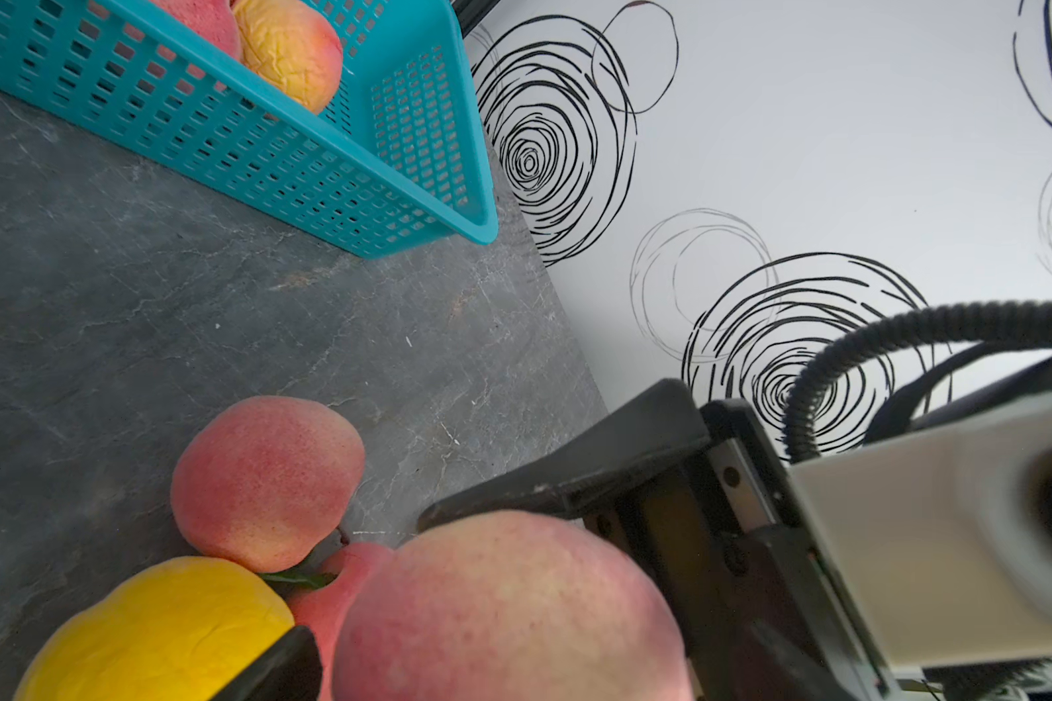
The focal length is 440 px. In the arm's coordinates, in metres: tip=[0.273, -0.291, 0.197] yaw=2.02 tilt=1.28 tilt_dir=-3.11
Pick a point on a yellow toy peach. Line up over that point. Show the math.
Yellow toy peach: pixel (293, 51)
Going straight down, the gripper lands at: (166, 679)
Gap right in the image ≈ -0.079 m (as if seen from straight overhead; perspective puts the point's pixel right of the landing spot)
Gap up in the image ≈ 0.317 m
Image right, in the arm's axes = (cos(yaw), sin(yaw)) = (cos(2.02), sin(2.02)) = (-0.434, 0.901)
Image up, in the arm's axes = (-sin(yaw), cos(yaw)) = (-0.901, -0.434)
Move = gap right * image right + gap up * image up = -0.079 * (-0.434, 0.901) + 0.317 * (-0.901, -0.434) = (-0.251, -0.209) m
New position = tip + move = (0.273, -0.291) + (-0.251, -0.209) = (0.022, -0.500) m
Length of the move = sqrt((-0.251)^2 + (-0.209)^2) = 0.327 m
Lined up to begin with (within 0.02 m)? 0.327 >= 0.02, so no
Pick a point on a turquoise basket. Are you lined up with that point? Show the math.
Turquoise basket: pixel (373, 173)
Going straight down, the gripper lands at: (166, 679)
Gap right in the image ≈ -0.026 m (as if seen from straight overhead; perspective puts the point's pixel right of the landing spot)
Gap up in the image ≈ 0.217 m
Image right, in the arm's axes = (cos(yaw), sin(yaw)) = (cos(2.02), sin(2.02)) = (-0.434, 0.901)
Image up, in the arm's axes = (-sin(yaw), cos(yaw)) = (-0.901, -0.434)
Move = gap right * image right + gap up * image up = -0.026 * (-0.434, 0.901) + 0.217 * (-0.901, -0.434) = (-0.184, -0.118) m
New position = tip + move = (0.273, -0.291) + (-0.184, -0.118) = (0.089, -0.409) m
Length of the move = sqrt((-0.184)^2 + (-0.118)^2) = 0.219 m
Lined up (within 0.02 m)? 0.219 >= 0.02, so no
